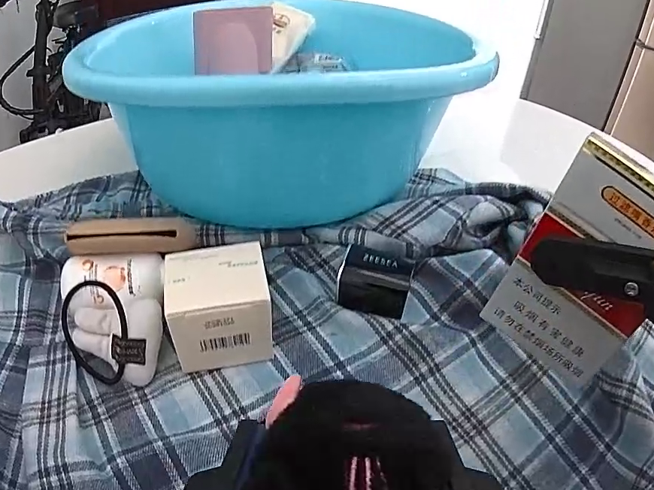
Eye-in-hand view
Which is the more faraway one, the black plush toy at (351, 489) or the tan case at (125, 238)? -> tan case
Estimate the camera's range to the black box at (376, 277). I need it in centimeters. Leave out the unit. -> 25.5
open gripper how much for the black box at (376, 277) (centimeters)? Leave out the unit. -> 4.0
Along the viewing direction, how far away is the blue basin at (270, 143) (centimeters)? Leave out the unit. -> 22.3
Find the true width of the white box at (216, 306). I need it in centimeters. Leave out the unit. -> 5.0
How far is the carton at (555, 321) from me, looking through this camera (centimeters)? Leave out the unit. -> 16.7
